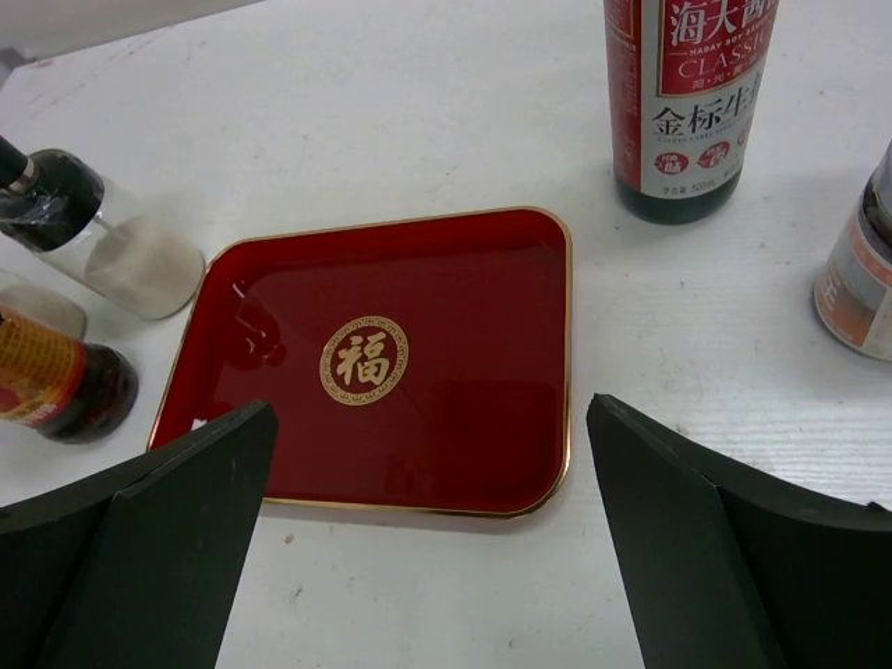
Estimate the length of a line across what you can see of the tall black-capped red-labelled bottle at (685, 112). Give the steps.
True size ≈ 5.9 cm
Endpoints: (612, 112), (753, 112)
Apparent size = 753 − 612 = 141 px
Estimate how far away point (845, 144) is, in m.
0.287
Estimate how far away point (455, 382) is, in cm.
29.3
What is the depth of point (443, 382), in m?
0.295
